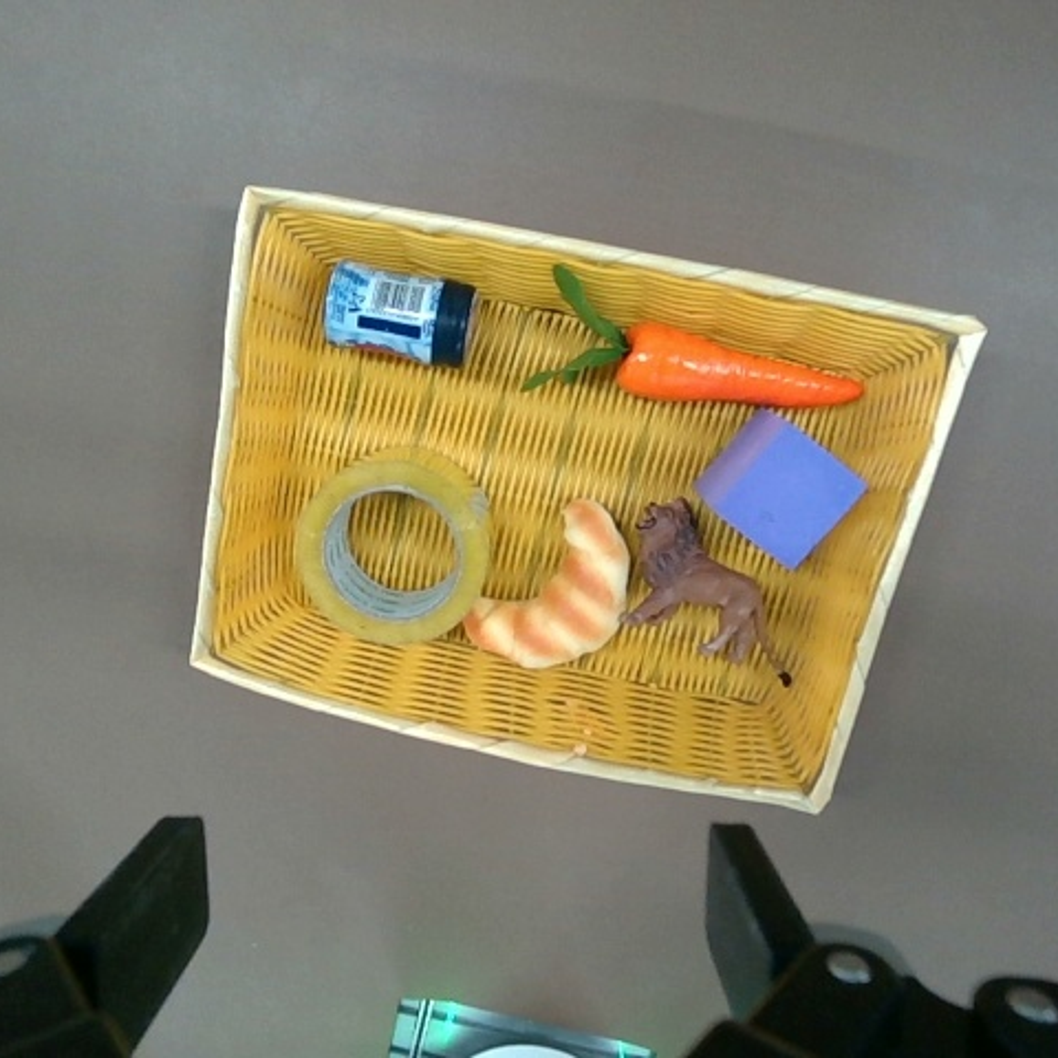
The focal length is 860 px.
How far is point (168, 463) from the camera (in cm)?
53.7
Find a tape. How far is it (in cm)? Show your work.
Location: (366, 607)
Endpoints: (296, 545), (490, 545)
Size in the image = 490 - 296 = 194 px
Real size ≈ 11.2 cm
Depth = focal length · real size / size in the image = 860 · 11.2 / 194 = 49.6 cm
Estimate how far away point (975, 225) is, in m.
0.47
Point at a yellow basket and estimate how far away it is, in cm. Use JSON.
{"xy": [644, 710], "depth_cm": 53.5}
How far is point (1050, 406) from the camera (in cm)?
49.3
